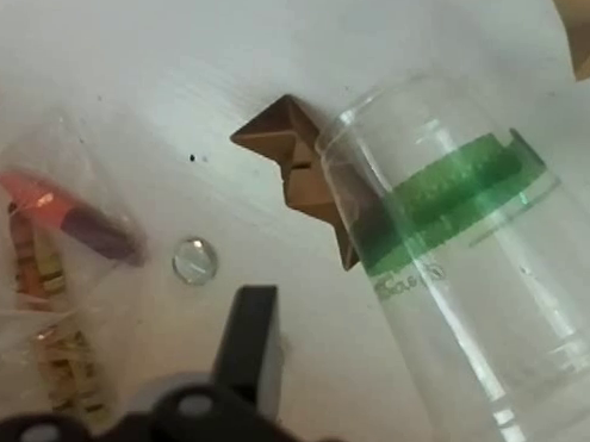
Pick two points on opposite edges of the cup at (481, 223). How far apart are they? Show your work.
True size ~ 13.3 cm
Endpoints: (406, 81), (583, 415)
Size in pixels = sqrt((583 - 406)**2 + (415 - 81)**2) = 378 px
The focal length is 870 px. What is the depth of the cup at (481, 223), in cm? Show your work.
Distance from the camera = focal length * true size / size in pixels = 870 * 13.3 / 378 = 30.6 cm
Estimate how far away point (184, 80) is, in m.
0.330
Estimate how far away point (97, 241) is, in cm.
34.8
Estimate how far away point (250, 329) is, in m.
0.138
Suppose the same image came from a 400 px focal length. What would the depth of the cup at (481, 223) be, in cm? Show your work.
Distance from the camera = focal length * true size / size in pixels = 400 * 13.3 / 378 = 14.1 cm
